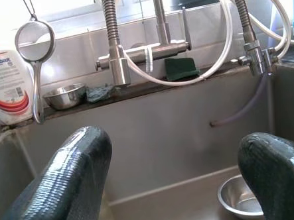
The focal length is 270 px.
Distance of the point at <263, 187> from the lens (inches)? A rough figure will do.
3 inches
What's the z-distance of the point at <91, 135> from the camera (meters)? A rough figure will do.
0.09 meters
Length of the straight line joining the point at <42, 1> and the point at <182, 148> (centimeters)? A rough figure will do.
44 centimeters
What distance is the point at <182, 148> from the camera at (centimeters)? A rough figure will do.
56 centimeters
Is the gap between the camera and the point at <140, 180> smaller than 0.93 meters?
Yes
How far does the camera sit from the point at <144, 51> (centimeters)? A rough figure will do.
51 centimeters
